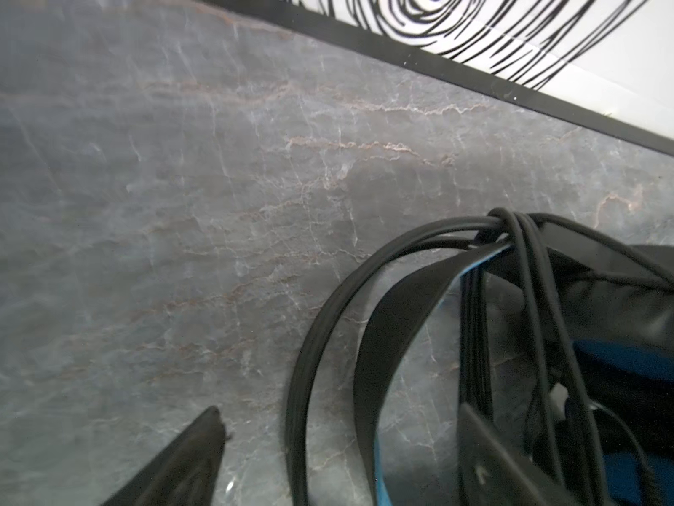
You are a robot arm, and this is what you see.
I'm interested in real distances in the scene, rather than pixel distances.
how far between the spot at x=520, y=217 and the spot at x=164, y=343 -> 164 millimetres.
Need the closer of the spot at x=472, y=149 and the spot at x=650, y=176 to the camera. -> The spot at x=472, y=149.
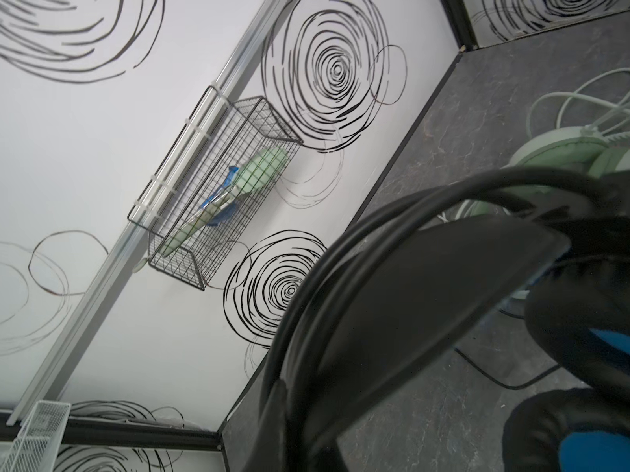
how far between the spot at x=43, y=70 and the spot at x=366, y=119 -> 605 millimetres.
Need the closer of the spot at x=151, y=106 and the spot at x=198, y=315 to the camera. -> The spot at x=151, y=106.
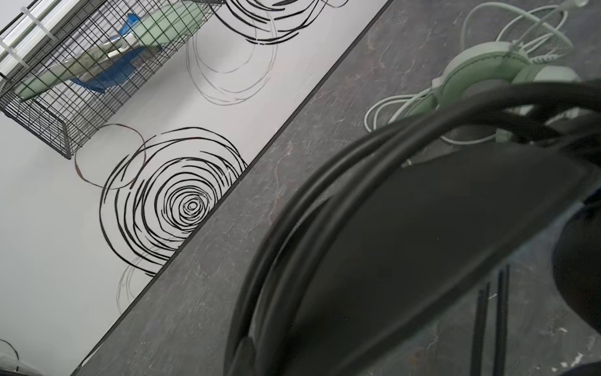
how far between the spot at x=303, y=15 and the spot at x=548, y=352 -> 628 millimetres.
Need the closer of the spot at x=272, y=241 and the spot at x=548, y=352 to the camera. -> The spot at x=272, y=241.
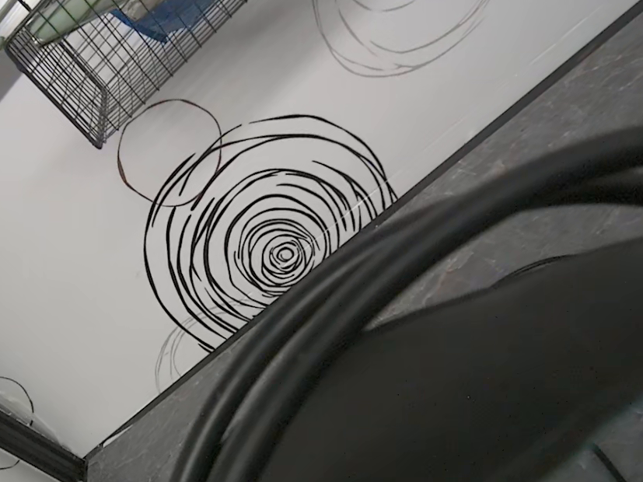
how far between the spot at x=112, y=141 and the spot at x=310, y=158 -> 228 millimetres.
Need the closer of the spot at x=71, y=462 and the spot at x=112, y=141 to the camera. -> The spot at x=112, y=141.
